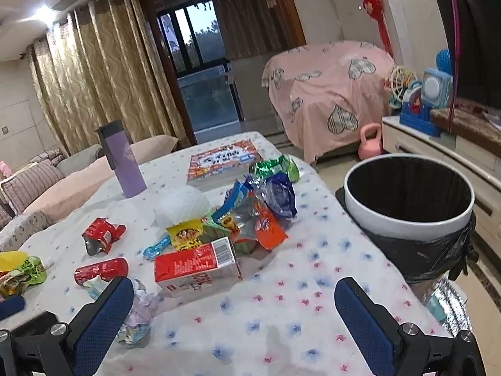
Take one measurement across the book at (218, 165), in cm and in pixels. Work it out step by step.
Real size ≈ 16.1 cm
Edge pixels: (187, 176), (259, 153)
Size in the image = √((259 - 187)² + (176 - 153)²) = 76 px
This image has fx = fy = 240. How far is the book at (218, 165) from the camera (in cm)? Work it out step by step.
Distance = focal length · real size / size in the image = 240 · 16.1 / 76 = 50.8 cm
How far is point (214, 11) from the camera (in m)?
2.72
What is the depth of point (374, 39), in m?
1.24
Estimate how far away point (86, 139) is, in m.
2.29
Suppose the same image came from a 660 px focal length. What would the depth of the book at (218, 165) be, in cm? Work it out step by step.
Distance = focal length · real size / size in the image = 660 · 16.1 / 76 = 139.8 cm
